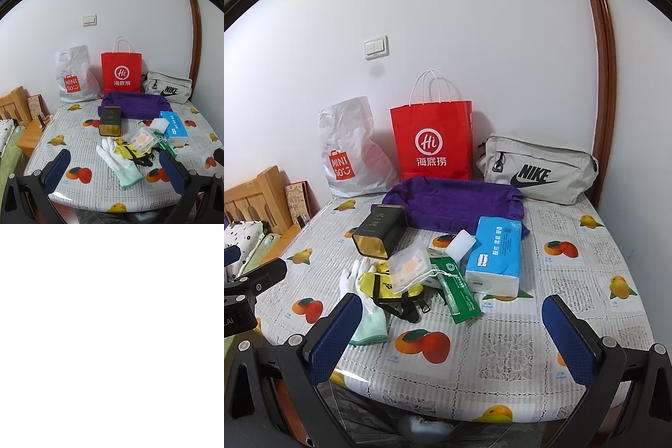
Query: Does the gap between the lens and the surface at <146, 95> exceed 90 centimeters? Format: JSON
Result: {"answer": false}
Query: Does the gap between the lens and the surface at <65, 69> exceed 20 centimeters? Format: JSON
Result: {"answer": true}
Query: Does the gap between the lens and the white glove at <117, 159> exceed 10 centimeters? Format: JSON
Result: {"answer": true}
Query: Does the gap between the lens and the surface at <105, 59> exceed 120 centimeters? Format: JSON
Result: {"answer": false}
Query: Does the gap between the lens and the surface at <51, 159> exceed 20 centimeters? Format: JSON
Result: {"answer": true}
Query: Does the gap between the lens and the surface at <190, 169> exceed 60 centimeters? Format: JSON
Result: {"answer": false}
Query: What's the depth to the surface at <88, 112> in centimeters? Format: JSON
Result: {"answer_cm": 53.8}
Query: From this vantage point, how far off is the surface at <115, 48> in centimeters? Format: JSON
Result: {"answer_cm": 61.1}
